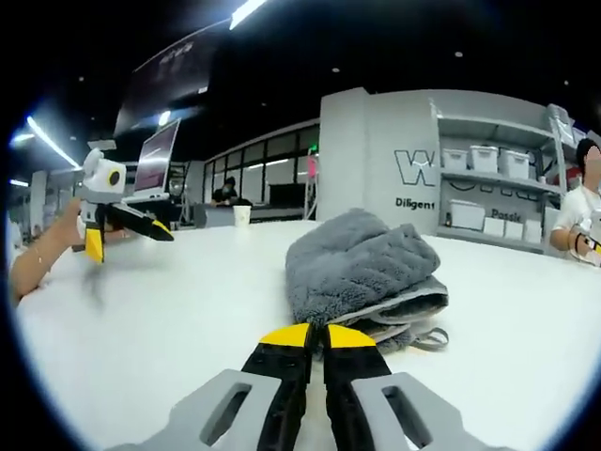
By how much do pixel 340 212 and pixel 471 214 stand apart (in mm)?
1706

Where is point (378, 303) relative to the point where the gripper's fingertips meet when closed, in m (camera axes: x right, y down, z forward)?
(0.036, -0.007, 0.001)

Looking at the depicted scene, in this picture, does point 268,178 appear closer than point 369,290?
No

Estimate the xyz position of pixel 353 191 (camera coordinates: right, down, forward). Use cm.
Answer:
(56.7, -58.1, 257.8)

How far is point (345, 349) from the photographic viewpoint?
7.9cm

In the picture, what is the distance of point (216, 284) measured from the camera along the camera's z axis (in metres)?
0.241

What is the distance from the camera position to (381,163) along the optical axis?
7.934ft

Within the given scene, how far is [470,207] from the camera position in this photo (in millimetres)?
1513

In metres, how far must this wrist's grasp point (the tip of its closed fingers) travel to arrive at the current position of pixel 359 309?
0.022

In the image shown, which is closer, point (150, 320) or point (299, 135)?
point (150, 320)

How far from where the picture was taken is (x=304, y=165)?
3728 mm

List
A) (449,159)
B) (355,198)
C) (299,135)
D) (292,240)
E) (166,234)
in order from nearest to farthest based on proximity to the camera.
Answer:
(166,234)
(292,240)
(449,159)
(355,198)
(299,135)

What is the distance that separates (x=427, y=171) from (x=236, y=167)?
466.0 cm

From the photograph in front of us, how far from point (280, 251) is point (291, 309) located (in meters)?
0.248

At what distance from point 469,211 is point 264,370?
2.192 meters

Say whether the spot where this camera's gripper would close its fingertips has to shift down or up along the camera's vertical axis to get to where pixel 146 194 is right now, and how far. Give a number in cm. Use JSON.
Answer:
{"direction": "up", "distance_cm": 18.2}

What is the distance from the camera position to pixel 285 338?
8.8cm

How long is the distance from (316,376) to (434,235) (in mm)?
2511

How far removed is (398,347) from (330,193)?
2719 millimetres

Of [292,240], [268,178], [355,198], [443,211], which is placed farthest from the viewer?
[268,178]

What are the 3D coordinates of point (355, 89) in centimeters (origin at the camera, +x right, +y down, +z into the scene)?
(64.6, -211.8, 229.3)

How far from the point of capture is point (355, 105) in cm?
236.0

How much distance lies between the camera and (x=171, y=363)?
0.304 feet

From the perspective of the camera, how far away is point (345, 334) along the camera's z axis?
0.092 meters

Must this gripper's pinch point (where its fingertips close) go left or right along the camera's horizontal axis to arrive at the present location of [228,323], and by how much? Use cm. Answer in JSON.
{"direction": "left", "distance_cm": 8.7}

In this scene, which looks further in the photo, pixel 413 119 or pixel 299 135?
pixel 299 135

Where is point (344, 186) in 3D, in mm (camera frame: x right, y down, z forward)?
(450, -655, 2633)
